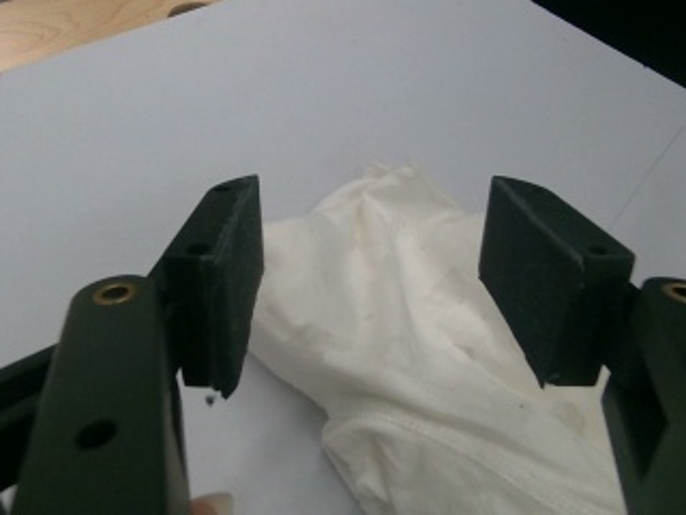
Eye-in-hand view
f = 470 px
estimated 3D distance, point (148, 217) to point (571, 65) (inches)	13.2
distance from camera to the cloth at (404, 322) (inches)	7.7
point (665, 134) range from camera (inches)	13.1
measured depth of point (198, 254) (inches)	3.2
